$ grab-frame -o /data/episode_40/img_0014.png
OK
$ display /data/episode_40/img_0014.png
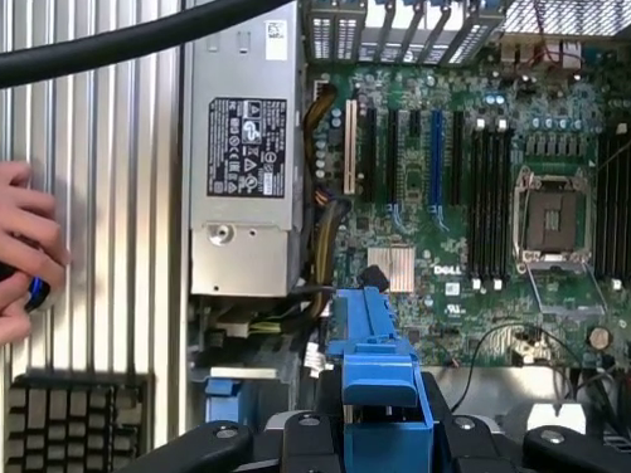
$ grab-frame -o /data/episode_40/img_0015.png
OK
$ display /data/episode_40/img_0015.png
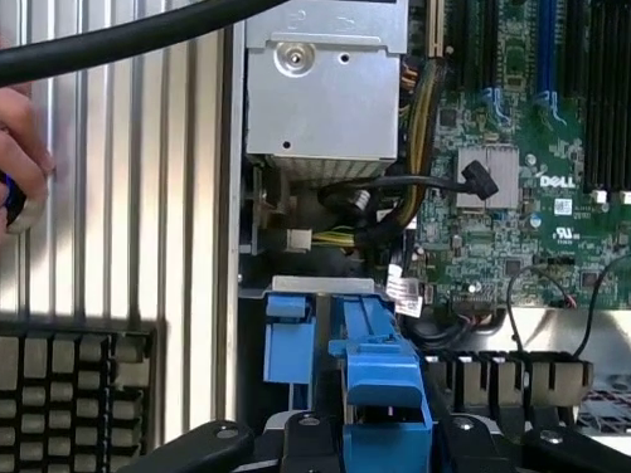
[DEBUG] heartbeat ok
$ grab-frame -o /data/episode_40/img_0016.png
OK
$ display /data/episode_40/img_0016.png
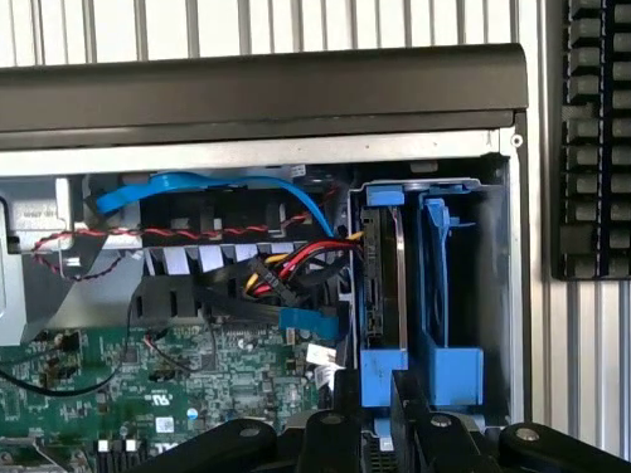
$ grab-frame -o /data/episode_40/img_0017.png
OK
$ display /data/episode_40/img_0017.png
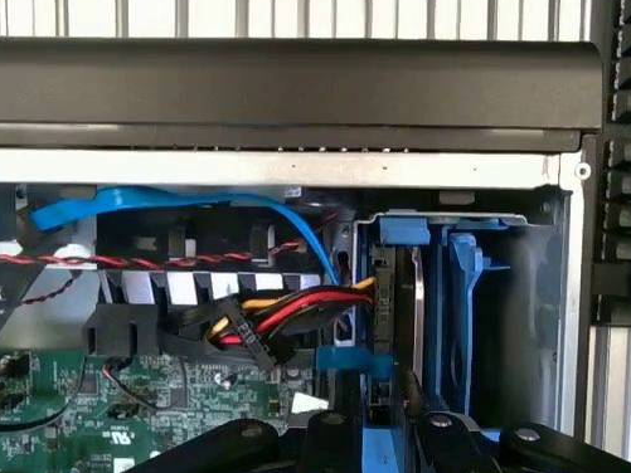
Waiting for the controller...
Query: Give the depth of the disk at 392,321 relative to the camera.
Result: Its depth is about 17.5 centimetres.
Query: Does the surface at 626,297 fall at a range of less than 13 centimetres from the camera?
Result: no
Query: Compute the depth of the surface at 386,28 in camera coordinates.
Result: Somewhere near 32.9 centimetres.
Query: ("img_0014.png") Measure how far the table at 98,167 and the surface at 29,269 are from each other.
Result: That's roughly 12.0 centimetres.
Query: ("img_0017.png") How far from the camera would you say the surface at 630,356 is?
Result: I'd estimate 32.3 centimetres.
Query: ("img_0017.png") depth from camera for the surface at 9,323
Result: The surface at 9,323 sits about 33.4 centimetres away.
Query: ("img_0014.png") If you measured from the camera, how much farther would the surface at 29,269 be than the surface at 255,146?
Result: Close to 11.8 centimetres.
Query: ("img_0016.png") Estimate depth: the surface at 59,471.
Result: About 37.2 centimetres.
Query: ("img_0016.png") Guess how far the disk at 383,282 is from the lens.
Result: Around 22.6 centimetres.
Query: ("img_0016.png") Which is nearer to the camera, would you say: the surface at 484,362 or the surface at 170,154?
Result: The surface at 170,154 is in front.
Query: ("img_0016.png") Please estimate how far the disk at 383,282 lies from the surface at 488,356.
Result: Close to 7.1 centimetres.
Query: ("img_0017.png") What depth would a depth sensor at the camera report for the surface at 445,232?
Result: 19.0 centimetres, roughly.
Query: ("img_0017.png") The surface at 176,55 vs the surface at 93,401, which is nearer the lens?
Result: That's the surface at 176,55.
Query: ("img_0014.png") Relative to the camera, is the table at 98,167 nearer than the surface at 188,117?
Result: no
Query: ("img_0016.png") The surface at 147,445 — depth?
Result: It's about 37.6 centimetres away.
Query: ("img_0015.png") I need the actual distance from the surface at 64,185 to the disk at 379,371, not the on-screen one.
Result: My estimate is 33.5 centimetres.
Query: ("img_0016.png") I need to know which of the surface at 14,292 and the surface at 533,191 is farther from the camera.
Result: The surface at 533,191, it's more distant.
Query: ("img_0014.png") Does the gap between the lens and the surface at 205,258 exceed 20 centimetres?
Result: yes
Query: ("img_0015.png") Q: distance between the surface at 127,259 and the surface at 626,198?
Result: roughly 36.5 centimetres
